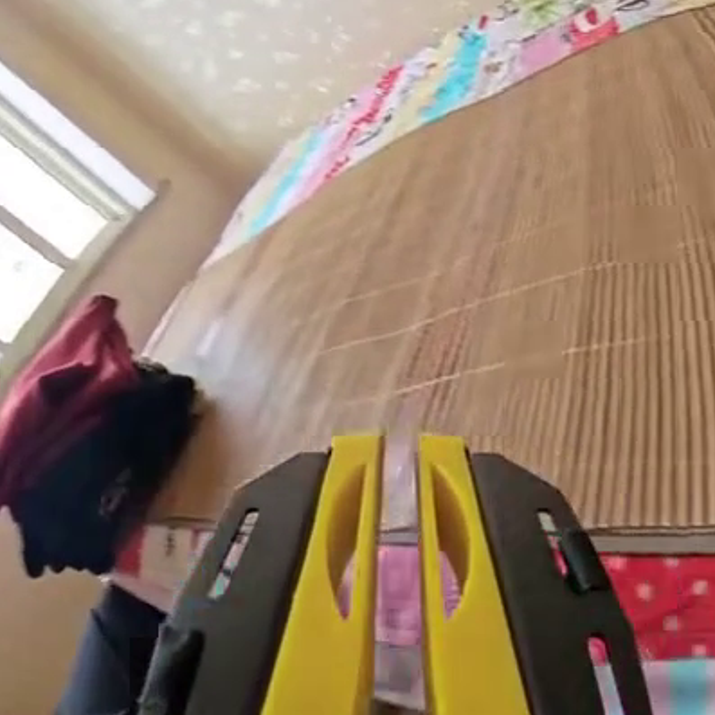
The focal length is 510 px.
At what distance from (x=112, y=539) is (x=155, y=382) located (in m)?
0.24

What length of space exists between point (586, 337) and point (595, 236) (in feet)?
0.38

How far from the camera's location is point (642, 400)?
28.0 centimetres

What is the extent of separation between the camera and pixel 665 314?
30.5cm

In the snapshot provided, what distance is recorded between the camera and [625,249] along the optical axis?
0.37 m

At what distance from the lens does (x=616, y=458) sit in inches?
10.51

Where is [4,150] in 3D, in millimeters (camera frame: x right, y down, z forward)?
(-1464, -922, 1779)

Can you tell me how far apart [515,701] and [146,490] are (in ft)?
2.46

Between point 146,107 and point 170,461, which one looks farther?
point 146,107

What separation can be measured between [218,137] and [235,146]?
80 mm

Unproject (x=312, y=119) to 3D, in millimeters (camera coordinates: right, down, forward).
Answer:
(-172, -881, 1796)

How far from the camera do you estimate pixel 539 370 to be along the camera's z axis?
1.160 ft

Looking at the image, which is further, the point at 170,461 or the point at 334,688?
the point at 170,461

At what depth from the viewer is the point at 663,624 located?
0.20 meters

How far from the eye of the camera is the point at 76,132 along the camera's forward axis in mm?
1822

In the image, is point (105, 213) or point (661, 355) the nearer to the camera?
point (661, 355)

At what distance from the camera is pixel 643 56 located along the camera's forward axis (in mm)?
550

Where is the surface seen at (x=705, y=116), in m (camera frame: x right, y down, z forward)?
(0.326, -0.251, 0.398)

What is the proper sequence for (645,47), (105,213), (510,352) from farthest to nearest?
(105,213), (645,47), (510,352)

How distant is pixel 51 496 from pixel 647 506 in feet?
2.35

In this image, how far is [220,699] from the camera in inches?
2.26

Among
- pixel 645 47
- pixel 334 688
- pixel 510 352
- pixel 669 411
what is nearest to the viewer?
pixel 334 688

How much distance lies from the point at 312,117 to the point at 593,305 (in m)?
1.70
